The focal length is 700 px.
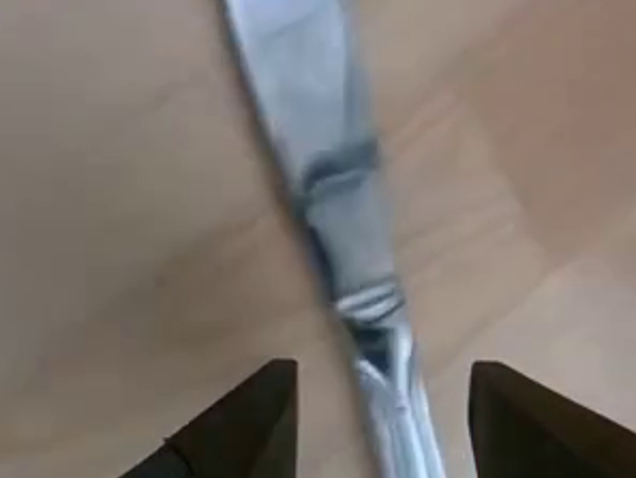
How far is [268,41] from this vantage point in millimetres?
108

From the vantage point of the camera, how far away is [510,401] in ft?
0.281

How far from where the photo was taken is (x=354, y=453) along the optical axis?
0.125m

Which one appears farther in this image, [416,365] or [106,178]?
[416,365]

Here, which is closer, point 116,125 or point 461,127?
point 116,125

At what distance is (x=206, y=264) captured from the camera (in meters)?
0.110

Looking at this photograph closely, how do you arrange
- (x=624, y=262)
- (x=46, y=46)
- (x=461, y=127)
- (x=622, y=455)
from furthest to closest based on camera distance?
(x=624, y=262), (x=461, y=127), (x=46, y=46), (x=622, y=455)

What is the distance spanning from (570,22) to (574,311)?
5.7cm

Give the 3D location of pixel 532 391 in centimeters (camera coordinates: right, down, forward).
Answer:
(2.8, 2.0, 9.0)

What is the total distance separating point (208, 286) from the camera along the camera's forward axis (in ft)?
0.361

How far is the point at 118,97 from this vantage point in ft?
0.332

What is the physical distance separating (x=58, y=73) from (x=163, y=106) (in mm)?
15

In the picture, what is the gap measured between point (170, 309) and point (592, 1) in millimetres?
97

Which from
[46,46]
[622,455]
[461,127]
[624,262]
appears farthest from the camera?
[624,262]

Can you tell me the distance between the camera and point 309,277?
0.385ft

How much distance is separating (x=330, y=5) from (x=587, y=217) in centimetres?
6.8

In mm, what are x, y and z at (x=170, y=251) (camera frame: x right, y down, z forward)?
(-23, 2, 107)

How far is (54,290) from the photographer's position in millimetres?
101

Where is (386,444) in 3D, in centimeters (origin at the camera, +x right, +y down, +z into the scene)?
(1.2, 3.8, 12.6)

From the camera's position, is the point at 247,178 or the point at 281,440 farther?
the point at 247,178

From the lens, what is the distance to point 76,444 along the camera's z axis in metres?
0.104

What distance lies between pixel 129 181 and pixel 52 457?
0.044 m

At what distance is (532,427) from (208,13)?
0.241 feet
